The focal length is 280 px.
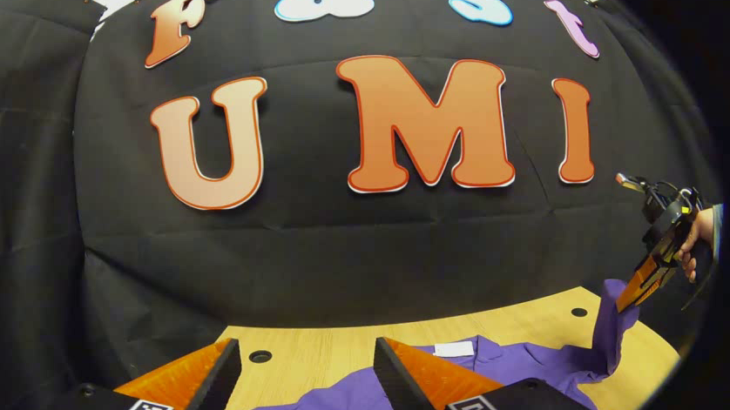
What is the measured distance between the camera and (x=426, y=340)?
0.602 metres

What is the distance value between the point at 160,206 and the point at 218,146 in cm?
25.8

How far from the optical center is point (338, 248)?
0.635 metres

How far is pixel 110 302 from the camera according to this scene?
0.547 meters

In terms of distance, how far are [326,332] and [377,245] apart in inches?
11.92

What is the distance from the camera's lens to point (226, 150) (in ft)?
1.932

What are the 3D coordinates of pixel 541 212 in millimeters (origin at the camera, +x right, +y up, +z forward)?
(445, -12, 595)

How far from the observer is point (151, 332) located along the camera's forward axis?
23.41 inches

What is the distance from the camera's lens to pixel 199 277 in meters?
0.638

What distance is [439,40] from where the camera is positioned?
0.547 meters

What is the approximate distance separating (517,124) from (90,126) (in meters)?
1.220

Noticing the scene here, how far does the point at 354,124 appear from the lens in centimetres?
57.4

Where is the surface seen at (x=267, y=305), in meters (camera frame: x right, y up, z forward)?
(-0.250, -0.307, 0.664)

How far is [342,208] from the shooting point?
2.012 ft

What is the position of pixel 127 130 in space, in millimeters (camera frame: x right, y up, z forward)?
(-665, 271, 564)

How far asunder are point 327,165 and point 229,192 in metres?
0.246

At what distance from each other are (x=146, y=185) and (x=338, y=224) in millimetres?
545

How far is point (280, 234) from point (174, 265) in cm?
34.5
